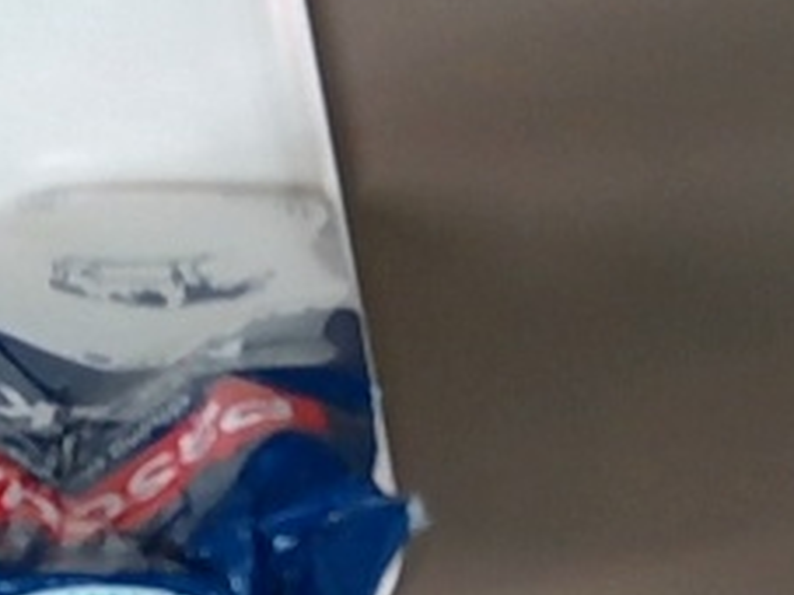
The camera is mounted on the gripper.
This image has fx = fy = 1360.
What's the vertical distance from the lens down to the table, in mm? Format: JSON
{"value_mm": 307}
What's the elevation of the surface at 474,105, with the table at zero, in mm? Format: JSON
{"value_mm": 0}
